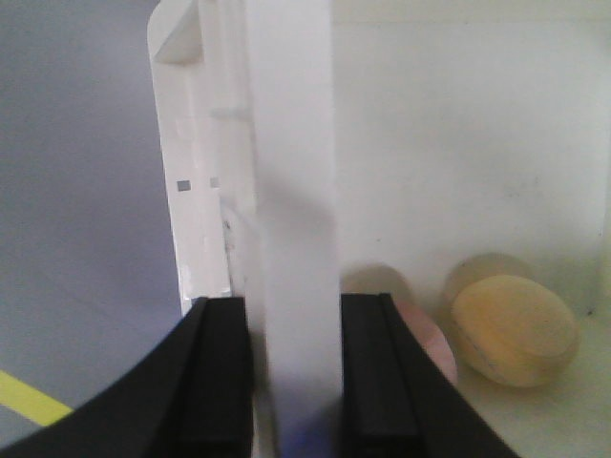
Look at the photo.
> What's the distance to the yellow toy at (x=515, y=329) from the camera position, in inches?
12.2 inches
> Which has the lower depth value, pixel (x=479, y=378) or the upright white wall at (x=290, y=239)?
The upright white wall at (x=290, y=239)
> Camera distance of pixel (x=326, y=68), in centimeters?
7.6 centimeters
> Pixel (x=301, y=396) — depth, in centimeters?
8.3 centimeters
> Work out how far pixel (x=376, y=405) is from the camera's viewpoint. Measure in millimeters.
73 millimeters
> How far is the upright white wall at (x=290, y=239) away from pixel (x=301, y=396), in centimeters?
2.8 centimeters
